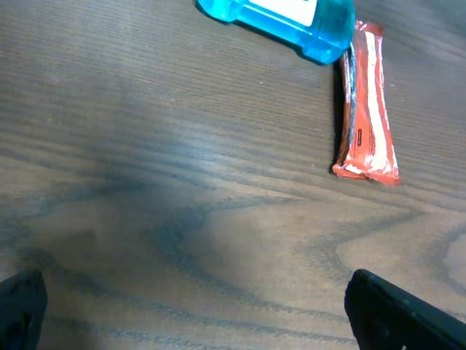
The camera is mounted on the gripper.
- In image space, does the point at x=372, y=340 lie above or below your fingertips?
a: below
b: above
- a
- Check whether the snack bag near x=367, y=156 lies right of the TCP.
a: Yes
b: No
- a
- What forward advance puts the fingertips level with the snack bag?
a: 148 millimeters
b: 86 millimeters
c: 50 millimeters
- a
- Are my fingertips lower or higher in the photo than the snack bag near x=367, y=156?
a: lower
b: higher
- a
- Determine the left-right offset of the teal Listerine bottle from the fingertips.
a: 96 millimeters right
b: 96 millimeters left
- a
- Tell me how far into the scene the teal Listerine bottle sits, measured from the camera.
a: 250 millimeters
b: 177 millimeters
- a
